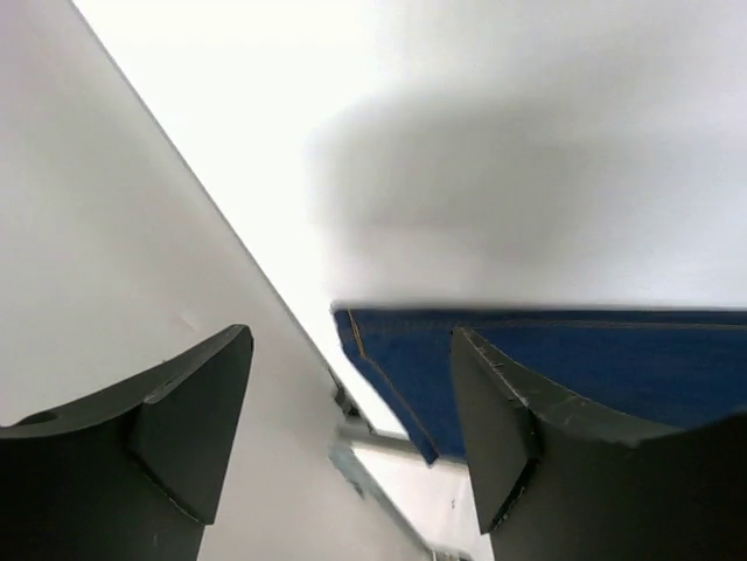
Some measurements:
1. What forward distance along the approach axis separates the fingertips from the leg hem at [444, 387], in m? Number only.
0.047
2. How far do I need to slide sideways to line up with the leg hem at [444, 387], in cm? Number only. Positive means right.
5.3
